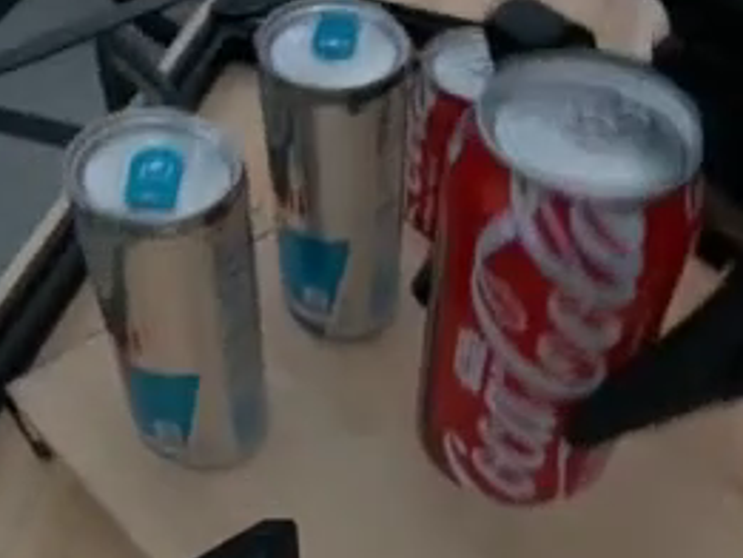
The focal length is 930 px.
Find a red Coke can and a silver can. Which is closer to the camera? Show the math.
Red Coke can: pixel (454, 64), depth ≈ 40.8 cm
Silver can: pixel (155, 175), depth ≈ 27.1 cm
Compare the depths: 27.1 < 40.8
Closer to the camera: silver can
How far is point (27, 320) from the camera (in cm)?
43.5
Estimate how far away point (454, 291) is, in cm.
24.2
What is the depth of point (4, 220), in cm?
157.6
